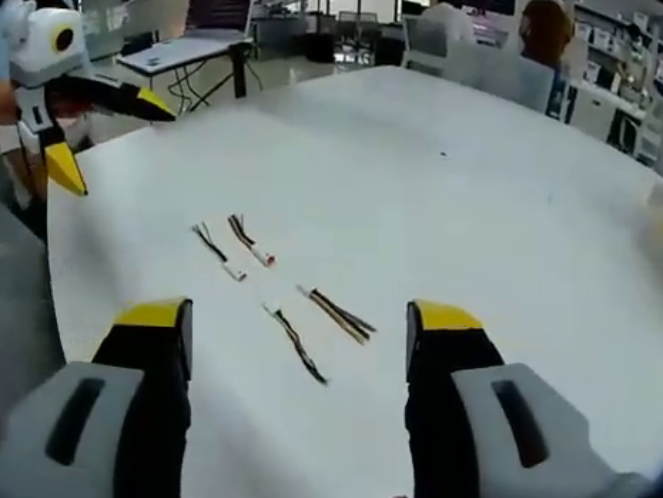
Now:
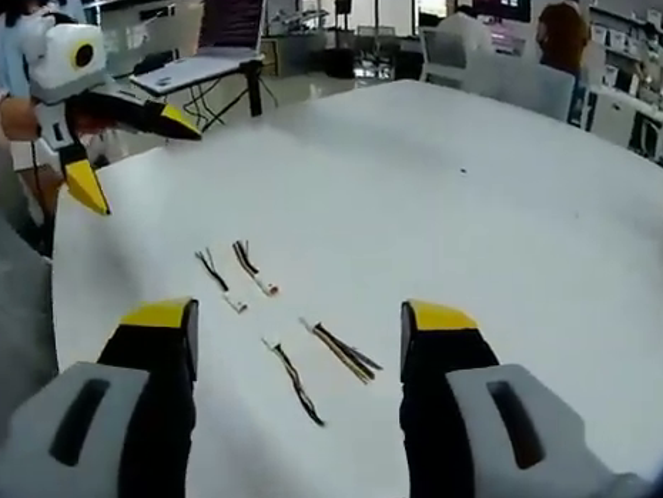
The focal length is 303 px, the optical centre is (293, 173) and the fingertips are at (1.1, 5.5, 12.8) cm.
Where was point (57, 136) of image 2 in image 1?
[37, 119]
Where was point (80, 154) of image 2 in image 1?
[59, 137]
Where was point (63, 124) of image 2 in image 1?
[42, 108]
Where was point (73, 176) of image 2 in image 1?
[53, 158]
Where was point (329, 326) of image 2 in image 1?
[323, 292]
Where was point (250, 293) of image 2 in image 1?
[248, 263]
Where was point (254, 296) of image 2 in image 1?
[252, 266]
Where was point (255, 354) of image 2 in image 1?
[257, 319]
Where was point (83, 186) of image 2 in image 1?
[62, 168]
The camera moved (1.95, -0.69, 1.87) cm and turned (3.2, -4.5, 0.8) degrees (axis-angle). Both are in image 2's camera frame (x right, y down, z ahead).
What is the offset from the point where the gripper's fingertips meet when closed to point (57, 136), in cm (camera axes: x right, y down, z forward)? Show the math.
In image 1: (37, 119)
Lens distortion: too large to triangulate
Depth by eye ~ 21.3 cm
Right of the camera ~ -21.5 cm
Down from the camera ~ -3.4 cm
From the fingertips = (right, down, depth) - fingertips = (-21.5, -3.4, 21.3) - (1.1, 5.5, 12.8) = (-22.6, -8.9, 8.5) cm
Between the fingers? no
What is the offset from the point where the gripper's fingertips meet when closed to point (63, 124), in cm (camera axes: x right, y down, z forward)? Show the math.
In image 1: (42, 108)
Lens distortion: too large to triangulate
Depth by eye ~ 21.7 cm
Right of the camera ~ -21.2 cm
Down from the camera ~ -4.5 cm
From the fingertips = (right, down, depth) - fingertips = (-21.2, -4.5, 21.7) - (1.1, 5.5, 12.8) = (-22.3, -10.0, 8.9) cm
Between the fingers? no
